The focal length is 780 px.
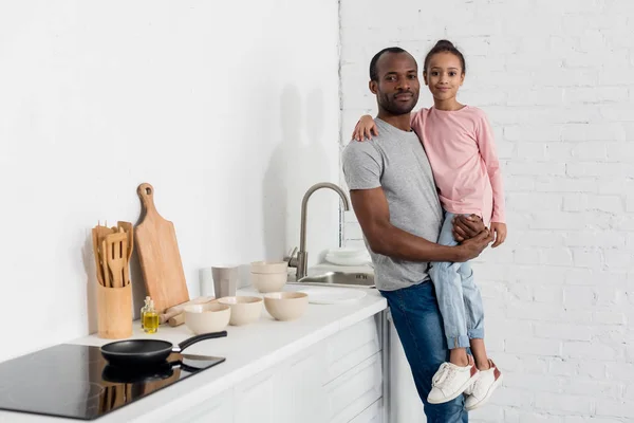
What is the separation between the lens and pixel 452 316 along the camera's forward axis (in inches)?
100.0

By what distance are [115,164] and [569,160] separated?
208 cm

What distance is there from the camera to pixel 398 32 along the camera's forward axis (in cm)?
370

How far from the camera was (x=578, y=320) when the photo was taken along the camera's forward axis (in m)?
3.47

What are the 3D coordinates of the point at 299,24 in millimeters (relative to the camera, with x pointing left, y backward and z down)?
(76, -3400, -811)

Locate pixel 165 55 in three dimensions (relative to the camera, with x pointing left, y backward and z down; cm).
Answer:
(47, -244, -49)

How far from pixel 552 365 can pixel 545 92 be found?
122cm

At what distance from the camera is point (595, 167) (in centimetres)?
341

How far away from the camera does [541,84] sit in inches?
136

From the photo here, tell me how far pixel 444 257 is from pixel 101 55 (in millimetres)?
1229

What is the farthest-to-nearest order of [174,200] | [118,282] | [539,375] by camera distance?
[539,375], [174,200], [118,282]

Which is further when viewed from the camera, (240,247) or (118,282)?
(240,247)

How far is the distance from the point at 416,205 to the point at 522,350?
1.29 meters

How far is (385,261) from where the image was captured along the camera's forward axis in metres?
2.66

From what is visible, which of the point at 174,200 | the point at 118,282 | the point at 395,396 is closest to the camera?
the point at 118,282

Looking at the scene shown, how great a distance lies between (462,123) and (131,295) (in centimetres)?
129

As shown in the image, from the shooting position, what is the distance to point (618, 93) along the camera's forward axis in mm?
3367

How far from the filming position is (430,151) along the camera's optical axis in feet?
8.98

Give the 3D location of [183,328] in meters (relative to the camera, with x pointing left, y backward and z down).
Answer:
(0.38, -2.25, 0.34)

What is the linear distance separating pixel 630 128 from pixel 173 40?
6.60 feet

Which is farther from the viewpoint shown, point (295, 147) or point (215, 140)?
point (295, 147)

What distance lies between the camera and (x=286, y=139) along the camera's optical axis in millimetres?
3301

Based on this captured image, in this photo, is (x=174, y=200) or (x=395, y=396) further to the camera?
(x=395, y=396)
